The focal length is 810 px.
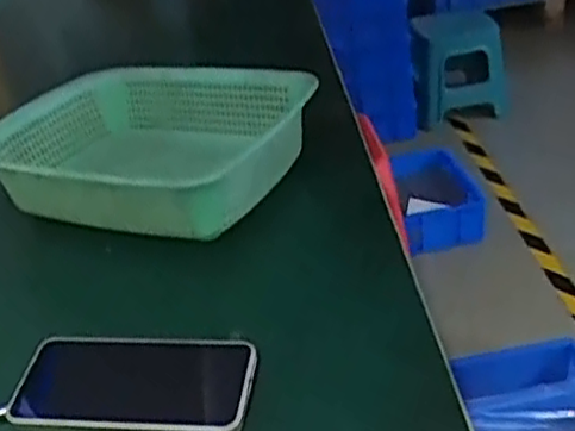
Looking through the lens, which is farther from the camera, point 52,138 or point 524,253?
point 524,253

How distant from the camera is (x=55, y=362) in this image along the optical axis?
0.55m

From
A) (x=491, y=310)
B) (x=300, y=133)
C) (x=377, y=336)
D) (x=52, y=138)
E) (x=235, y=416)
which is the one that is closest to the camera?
(x=235, y=416)

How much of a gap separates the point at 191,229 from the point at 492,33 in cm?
105.6

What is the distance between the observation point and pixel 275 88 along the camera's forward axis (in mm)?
711

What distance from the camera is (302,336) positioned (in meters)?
0.66

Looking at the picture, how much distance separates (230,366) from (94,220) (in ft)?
0.77

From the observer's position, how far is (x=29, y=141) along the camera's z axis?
2.466 ft

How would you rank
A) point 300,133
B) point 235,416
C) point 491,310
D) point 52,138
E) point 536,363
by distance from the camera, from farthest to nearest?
point 491,310, point 536,363, point 52,138, point 300,133, point 235,416

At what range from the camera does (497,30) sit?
1.50 m

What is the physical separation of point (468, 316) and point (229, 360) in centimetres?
115.6

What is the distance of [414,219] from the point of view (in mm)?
1635

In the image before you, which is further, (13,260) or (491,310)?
(491,310)

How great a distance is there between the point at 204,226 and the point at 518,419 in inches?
24.58

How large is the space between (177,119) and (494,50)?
3.106 ft

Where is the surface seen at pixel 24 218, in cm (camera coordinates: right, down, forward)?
(-23.7, 0.3, 72.6)

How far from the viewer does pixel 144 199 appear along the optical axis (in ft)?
2.06

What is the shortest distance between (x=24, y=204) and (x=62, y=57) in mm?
1171

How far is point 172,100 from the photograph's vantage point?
2.553 feet

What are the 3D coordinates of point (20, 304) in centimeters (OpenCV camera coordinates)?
(-24.9, 8.3, 75.5)

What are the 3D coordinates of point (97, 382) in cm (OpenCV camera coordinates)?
(-12.7, 11.2, 53.9)

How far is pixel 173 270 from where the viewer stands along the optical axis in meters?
0.69

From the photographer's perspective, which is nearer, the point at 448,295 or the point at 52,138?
the point at 52,138
